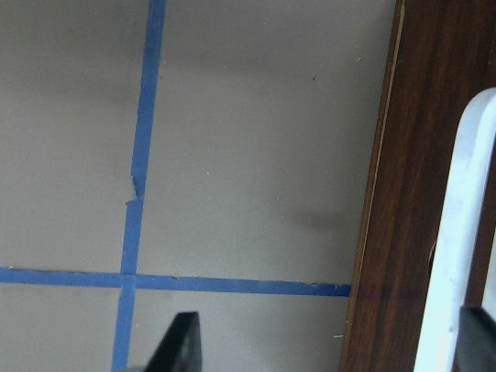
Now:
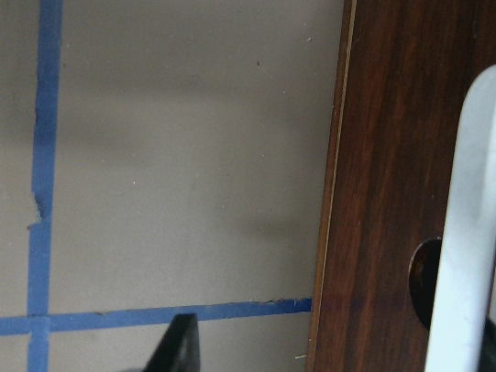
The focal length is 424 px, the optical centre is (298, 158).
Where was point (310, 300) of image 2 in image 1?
[349, 287]
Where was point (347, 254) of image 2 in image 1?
[382, 246]
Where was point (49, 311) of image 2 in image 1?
[137, 272]
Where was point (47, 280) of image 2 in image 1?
[137, 246]
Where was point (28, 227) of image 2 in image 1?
[126, 203]
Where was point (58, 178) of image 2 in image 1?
[151, 165]
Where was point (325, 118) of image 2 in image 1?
[369, 127]
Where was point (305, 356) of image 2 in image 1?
[342, 336]
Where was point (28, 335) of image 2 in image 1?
[120, 289]
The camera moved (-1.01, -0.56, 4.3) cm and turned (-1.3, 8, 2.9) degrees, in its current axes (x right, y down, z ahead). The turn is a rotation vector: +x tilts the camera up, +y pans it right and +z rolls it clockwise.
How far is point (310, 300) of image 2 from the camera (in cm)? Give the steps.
Same point in image 1: (349, 287)
Lens distortion: small
With the camera's turn undone = (349, 287) rotated by (1.3, -8, -2.9) degrees = (296, 274)
Shift in y = 274 - 300 = -26 px
Pixels from centre = 274 - 158 = 116 px
Depth = (focal length * move down - pixels from centre * move ahead) / shift = (424 * (-0.56) - 116 * 4.3) / (-26) = (-237.44 - 498.8) / (-26) = -736.24 / (-26) = 28.3 cm
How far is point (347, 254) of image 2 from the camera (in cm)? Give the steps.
Same point in image 1: (382, 246)
Lens distortion: small
With the camera's turn undone = (382, 246) rotated by (1.3, -8, -2.9) degrees = (326, 232)
Shift in y = 232 - 254 = -22 px
Pixels from centre = 232 - 158 = 74 px
Depth = (focal length * move down - pixels from centre * move ahead) / shift = (424 * (-0.56) - 74 * 4.3) / (-22) = (-237.44 - 318.2) / (-22) = -555.64 / (-22) = 25.3 cm
